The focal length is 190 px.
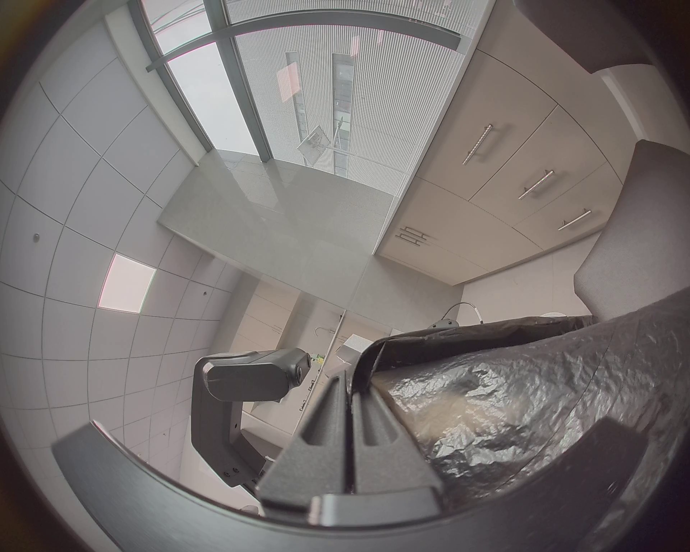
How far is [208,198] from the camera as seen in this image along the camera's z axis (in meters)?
1.400

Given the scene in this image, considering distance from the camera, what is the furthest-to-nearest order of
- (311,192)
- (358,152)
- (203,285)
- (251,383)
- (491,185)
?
(203,285), (311,192), (358,152), (491,185), (251,383)

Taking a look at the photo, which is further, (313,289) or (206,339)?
(206,339)

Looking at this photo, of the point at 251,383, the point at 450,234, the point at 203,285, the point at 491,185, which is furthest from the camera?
the point at 203,285

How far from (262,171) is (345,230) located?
0.990 m

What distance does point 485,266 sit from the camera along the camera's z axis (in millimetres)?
898

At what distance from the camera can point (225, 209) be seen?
138.1 centimetres

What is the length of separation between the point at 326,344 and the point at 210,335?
2049 millimetres

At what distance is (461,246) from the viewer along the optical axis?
851mm

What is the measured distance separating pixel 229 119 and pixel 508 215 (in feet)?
6.863

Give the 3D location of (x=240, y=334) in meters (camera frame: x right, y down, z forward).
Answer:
(-1.654, 0.931, 2.672)

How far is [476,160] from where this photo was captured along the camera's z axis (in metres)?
0.428

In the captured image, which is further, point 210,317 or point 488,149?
point 210,317

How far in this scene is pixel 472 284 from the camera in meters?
1.239

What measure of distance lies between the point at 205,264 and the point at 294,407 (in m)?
2.618

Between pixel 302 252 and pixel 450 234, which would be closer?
pixel 450 234

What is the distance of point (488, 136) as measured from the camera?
1.120ft

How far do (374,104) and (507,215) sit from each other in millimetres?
898

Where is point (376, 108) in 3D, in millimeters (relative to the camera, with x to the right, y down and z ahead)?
(175, -933, 814)

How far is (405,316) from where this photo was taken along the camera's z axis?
1.260 metres

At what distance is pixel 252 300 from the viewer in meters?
2.813

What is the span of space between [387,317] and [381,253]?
17.79 inches

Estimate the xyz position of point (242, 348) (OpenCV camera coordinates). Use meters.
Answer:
(-1.612, 1.141, 2.607)
